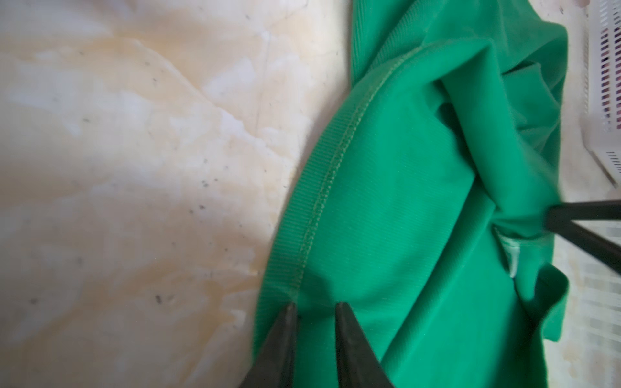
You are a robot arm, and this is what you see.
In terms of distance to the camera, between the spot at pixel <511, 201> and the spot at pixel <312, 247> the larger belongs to the spot at pixel <511, 201>.
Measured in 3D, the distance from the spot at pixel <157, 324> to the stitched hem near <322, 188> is 77 millimetres.
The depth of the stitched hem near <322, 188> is 96 millimetres.
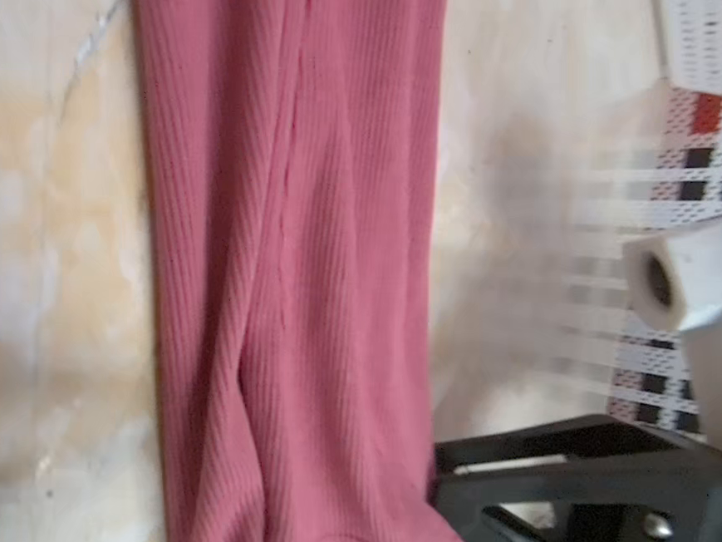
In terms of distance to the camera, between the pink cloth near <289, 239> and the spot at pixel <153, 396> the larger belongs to the pink cloth near <289, 239>.
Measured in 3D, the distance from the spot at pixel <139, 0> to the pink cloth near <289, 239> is 59 millimetres.
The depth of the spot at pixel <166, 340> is 117 millimetres.
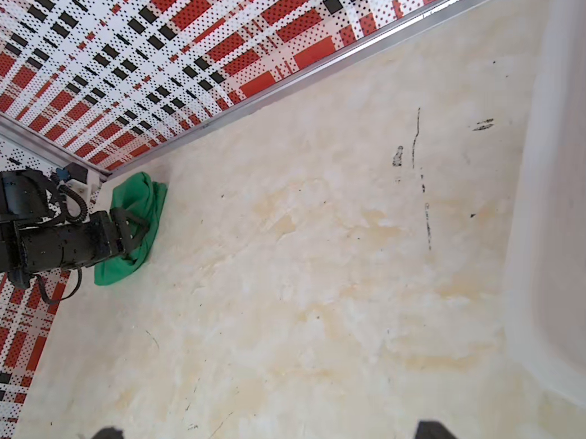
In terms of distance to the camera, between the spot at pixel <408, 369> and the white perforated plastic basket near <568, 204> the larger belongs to the spot at pixel <408, 369>.
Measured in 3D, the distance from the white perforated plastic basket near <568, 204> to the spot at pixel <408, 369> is 157 millimetres.
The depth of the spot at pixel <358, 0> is 500 millimetres.
